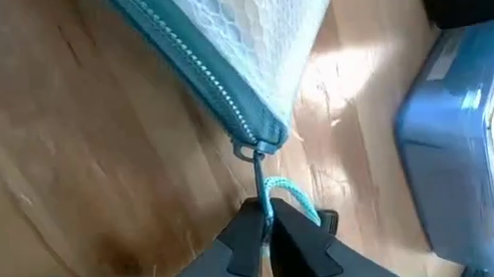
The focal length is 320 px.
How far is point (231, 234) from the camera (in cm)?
7.7
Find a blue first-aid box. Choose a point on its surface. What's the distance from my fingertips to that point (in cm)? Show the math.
Where the fingertips would meet: pixel (267, 213), depth ≈ 10.9 cm
Blue first-aid box: pixel (468, 119), depth ≈ 16.1 cm
Forward = object depth − fingertip depth = 16.1 − 10.9 = 5.2 cm
Right of the fingertips ≈ 10.7 cm
Down from the fingertips ≈ -3.9 cm
Total distance = √(forward² + right² + down²) = √(5.2² + 10.7² + (-3.9)²) = 12.5 cm
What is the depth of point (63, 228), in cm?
7.2
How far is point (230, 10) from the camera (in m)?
0.069
